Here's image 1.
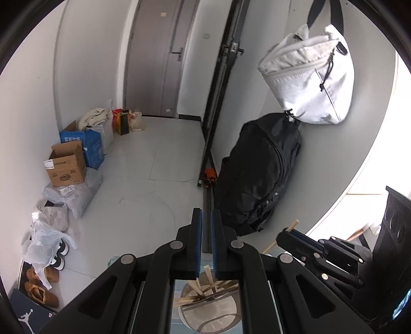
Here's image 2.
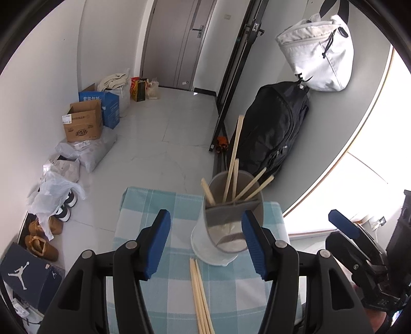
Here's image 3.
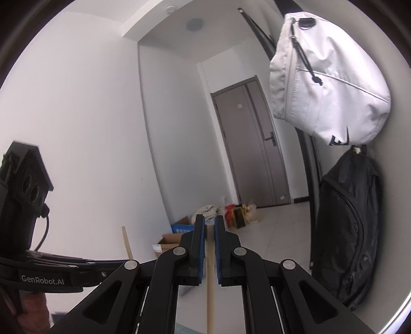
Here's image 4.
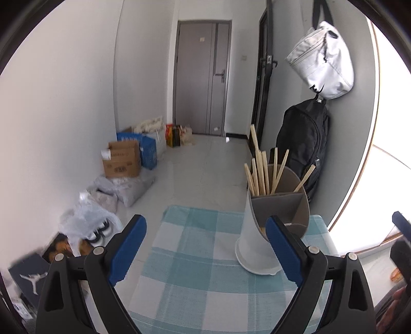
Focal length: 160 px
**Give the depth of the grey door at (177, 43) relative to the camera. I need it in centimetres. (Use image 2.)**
164

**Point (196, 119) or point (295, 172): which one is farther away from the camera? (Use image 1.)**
point (196, 119)

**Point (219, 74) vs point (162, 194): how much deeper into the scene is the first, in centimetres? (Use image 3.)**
93

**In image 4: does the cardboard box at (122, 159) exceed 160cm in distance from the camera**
no

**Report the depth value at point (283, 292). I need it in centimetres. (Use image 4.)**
20

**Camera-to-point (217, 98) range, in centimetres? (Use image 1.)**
80

